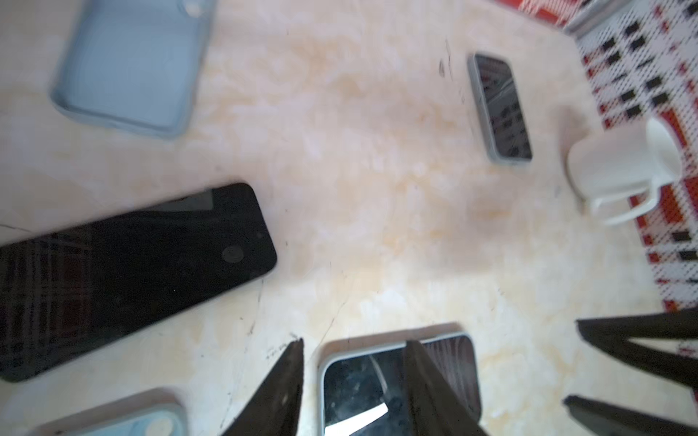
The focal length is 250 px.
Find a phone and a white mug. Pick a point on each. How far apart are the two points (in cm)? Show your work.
Phone: at (505, 133), depth ≈ 31.8 cm
White mug: at (624, 162), depth ≈ 31.3 cm
Difference across the image ≈ 15.3 cm
Depth difference = 31.8 − 31.3 = 0.5 cm
Total distance = √(difference across the image² + depth difference²) = √(15.3² + 0.5²) = 15.3 cm
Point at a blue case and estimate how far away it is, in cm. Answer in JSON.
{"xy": [134, 55], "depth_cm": 18.2}
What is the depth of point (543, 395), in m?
0.262
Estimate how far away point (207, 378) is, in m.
0.159
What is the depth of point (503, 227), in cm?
29.4
